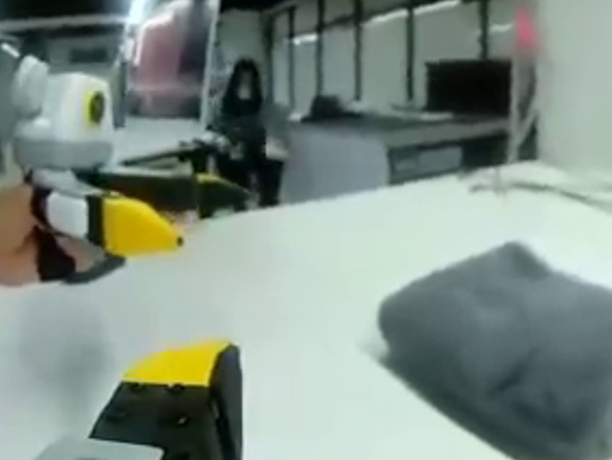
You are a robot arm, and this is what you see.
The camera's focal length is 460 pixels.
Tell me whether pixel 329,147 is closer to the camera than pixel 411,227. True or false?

False

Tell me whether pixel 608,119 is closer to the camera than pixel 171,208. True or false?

False

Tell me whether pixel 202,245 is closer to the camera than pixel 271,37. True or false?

True

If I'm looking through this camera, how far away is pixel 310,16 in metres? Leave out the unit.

5.22

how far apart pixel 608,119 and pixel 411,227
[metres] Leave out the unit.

2.25

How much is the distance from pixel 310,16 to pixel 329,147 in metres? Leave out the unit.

3.37

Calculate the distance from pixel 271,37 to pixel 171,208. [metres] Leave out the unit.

5.90

